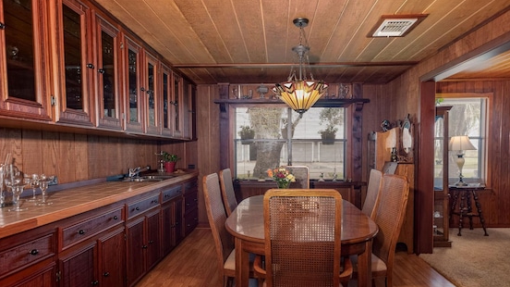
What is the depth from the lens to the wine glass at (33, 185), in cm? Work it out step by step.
Edge pixels: (32, 173), (33, 202)
Real span across the line of sight ≈ 19.6 cm
Span in pixels = sqrt((33 - 32)^2 + (202 - 173)^2) = 29 px
Focal length ≈ 290 px
Depth = focal length * real span / span in pixels = 290 * 19.6 / 29 = 196.0 cm
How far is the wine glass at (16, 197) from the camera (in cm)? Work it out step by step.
Edge pixels: (18, 180), (18, 211)
Real span across the line of sight ≈ 18.8 cm
Span in pixels = 211 - 180 = 31 px
Depth = focal length * real span / span in pixels = 290 * 18.8 / 31 = 175.9 cm
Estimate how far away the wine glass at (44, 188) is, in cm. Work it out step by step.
Edge pixels: (45, 175), (43, 204)
Real span across the line of sight ≈ 19.8 cm
Span in pixels = sqrt((45 - 43)^2 + (204 - 175)^2) = 29 px
Depth = focal length * real span / span in pixels = 290 * 19.8 / 29 = 198.0 cm
